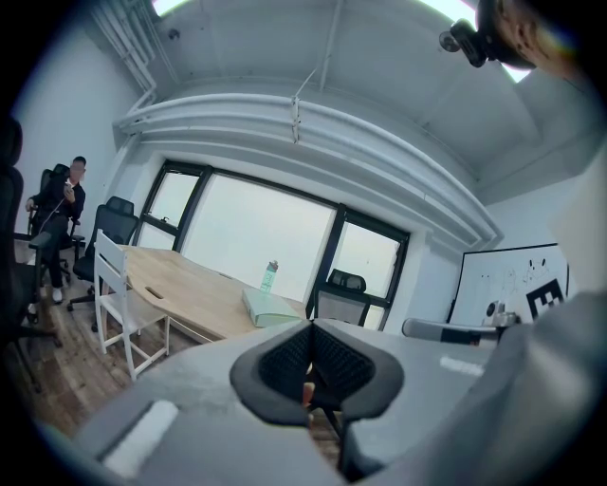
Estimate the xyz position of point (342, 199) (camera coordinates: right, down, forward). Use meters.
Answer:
(0.374, -0.468, 1.395)

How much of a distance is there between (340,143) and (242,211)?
1204 millimetres

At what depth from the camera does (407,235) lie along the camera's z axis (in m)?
1.493

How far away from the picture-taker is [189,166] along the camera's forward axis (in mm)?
1468

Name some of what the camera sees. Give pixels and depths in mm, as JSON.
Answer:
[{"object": "folder", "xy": [268, 307], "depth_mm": 664}]

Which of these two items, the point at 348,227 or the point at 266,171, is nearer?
the point at 266,171

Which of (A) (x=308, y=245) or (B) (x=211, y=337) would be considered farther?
(A) (x=308, y=245)

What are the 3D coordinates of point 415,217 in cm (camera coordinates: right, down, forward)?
(113.0, -28.7, 124.9)

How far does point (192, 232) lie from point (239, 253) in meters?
0.709

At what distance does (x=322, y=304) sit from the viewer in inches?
43.32

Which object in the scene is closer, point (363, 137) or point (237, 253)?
point (363, 137)

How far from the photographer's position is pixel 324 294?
1.140m

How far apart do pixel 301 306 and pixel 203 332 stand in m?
0.746

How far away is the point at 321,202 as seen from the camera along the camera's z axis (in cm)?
151.8

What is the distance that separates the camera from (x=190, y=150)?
3.957 feet

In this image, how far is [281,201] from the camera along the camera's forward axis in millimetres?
1549

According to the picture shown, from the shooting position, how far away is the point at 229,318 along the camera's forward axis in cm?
52.8

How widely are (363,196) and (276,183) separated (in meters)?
0.942
